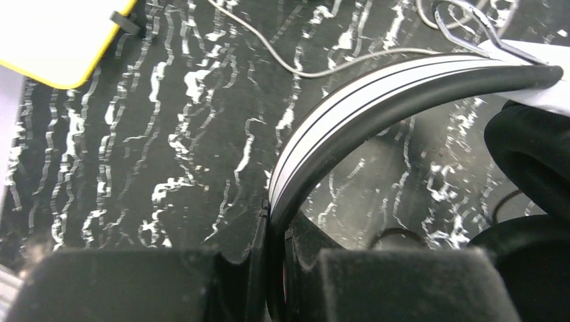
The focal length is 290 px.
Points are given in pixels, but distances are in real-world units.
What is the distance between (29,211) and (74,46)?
26.3cm

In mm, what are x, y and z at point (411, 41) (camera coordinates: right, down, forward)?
(142, -133, 312)

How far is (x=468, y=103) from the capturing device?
30.6 centimetres

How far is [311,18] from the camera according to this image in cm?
33.1

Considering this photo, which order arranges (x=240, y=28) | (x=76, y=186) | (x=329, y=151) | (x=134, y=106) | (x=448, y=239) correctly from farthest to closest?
1. (x=76, y=186)
2. (x=134, y=106)
3. (x=240, y=28)
4. (x=448, y=239)
5. (x=329, y=151)

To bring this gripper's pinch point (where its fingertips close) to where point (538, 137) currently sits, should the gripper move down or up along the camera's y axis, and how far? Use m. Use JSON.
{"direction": "up", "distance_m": 0.028}

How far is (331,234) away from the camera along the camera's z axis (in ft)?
1.130

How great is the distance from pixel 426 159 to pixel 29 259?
0.575 m

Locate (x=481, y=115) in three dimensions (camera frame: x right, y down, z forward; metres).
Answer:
(0.214, -0.052, 0.305)

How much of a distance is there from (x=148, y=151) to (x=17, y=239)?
0.268m

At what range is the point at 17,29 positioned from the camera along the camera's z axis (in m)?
0.310

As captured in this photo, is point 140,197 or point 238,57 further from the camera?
point 140,197

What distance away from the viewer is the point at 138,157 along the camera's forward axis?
1.270ft

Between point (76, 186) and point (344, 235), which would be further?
point (76, 186)

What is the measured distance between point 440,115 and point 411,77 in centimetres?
25.8

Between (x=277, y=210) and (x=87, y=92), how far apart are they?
1.356ft

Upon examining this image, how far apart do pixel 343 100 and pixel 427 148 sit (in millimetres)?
257

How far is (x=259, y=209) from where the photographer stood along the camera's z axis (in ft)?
0.378

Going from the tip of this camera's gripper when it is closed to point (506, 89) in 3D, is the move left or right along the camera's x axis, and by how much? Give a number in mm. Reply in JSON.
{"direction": "right", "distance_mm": 70}

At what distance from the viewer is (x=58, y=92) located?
40.5cm

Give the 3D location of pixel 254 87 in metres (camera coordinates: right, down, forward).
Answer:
(-0.031, -0.092, 0.350)

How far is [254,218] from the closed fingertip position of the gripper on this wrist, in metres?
0.045

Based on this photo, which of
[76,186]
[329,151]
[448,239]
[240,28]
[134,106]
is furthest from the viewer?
[76,186]

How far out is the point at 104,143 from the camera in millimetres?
395

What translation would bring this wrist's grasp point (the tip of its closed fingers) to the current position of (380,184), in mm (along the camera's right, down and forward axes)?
(116, 5, 180)

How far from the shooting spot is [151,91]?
37.6 cm

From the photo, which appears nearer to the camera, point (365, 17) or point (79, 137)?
point (365, 17)
